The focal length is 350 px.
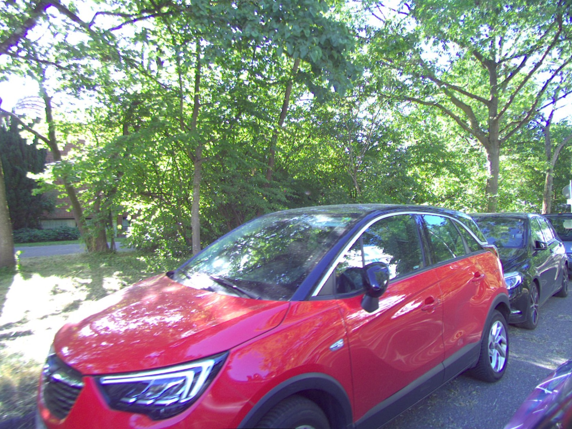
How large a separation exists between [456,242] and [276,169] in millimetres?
8013

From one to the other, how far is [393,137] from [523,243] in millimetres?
6072

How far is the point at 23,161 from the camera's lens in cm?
1482

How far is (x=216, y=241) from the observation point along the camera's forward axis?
3.02 metres

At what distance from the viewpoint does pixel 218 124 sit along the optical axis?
5586mm

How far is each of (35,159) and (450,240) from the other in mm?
17841

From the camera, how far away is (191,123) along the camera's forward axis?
5.79 meters

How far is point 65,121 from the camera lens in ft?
34.8

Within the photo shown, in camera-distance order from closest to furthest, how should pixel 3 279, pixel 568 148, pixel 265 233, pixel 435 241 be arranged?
pixel 265 233 < pixel 435 241 < pixel 3 279 < pixel 568 148

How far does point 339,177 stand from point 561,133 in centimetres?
2391

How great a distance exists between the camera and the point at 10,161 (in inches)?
572

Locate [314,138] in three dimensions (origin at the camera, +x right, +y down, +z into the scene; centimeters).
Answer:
(88, -227, 1111)

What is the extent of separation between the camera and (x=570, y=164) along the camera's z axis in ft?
95.6

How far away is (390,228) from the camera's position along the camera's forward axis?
262 cm

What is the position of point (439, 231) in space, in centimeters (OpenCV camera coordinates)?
(129, 14, 307)

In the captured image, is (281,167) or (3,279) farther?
(281,167)

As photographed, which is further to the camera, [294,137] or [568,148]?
[568,148]

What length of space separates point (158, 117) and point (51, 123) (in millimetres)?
7922

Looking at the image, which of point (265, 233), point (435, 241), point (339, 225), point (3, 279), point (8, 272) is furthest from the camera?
point (8, 272)

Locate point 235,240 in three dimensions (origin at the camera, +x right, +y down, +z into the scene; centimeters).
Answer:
(-40, 20, 278)

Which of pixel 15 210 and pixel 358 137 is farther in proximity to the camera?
pixel 15 210

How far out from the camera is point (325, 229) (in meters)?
2.39

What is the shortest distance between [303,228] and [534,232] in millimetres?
5208
